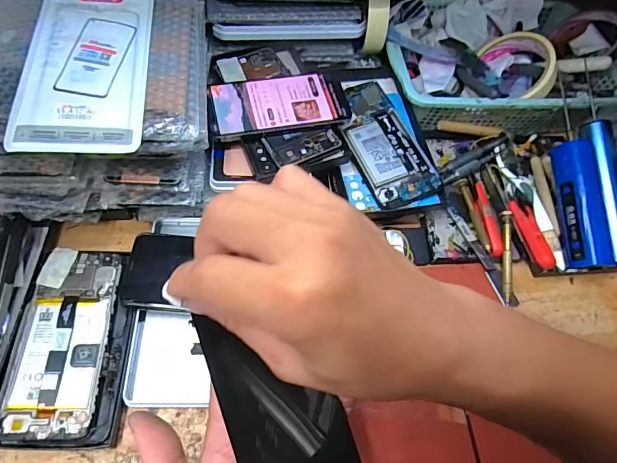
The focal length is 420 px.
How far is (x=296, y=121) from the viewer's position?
415 millimetres

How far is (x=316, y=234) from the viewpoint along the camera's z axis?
176 millimetres

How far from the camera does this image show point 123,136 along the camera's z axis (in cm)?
31.1

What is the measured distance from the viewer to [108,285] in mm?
380

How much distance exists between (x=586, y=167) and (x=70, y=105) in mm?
481

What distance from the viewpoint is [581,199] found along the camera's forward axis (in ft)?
1.43

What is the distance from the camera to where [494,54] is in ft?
1.72

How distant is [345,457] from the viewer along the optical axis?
25.4 centimetres

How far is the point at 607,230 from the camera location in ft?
1.43

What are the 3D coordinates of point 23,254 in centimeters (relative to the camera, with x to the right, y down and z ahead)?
(-27.0, 2.2, 38.6)

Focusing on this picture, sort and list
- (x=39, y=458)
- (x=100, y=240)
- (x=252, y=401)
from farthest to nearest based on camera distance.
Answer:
1. (x=100, y=240)
2. (x=39, y=458)
3. (x=252, y=401)

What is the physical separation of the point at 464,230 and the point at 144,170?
326 millimetres

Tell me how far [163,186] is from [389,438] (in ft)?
0.95

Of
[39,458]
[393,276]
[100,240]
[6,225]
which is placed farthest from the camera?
[100,240]

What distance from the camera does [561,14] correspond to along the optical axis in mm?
560

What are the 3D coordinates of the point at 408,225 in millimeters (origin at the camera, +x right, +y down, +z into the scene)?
(108, -6, 462)

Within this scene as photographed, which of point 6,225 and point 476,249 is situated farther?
point 476,249

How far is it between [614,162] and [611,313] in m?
0.15

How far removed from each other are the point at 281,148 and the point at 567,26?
1.404 ft

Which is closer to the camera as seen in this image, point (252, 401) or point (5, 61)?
point (252, 401)

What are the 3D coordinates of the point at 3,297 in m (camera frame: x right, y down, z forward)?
(-0.265, 0.057, 0.353)

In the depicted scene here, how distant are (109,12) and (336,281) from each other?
35.1 centimetres

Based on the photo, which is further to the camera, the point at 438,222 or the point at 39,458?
the point at 438,222
